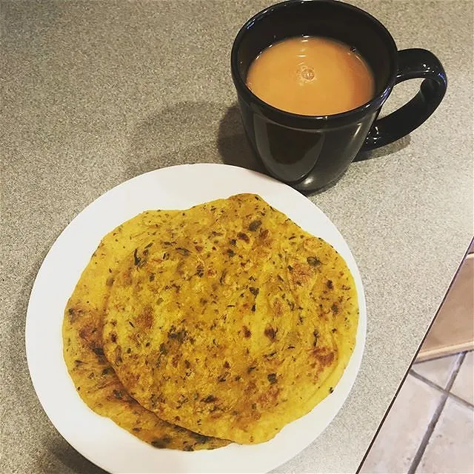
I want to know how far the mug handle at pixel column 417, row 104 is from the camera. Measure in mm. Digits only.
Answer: 493
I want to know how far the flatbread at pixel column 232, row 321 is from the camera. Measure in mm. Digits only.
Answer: 445
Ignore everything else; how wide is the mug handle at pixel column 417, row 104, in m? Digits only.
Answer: 0.030
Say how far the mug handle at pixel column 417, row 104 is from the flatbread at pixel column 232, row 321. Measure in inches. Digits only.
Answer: 7.2
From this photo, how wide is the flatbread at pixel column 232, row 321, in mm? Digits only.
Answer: 146
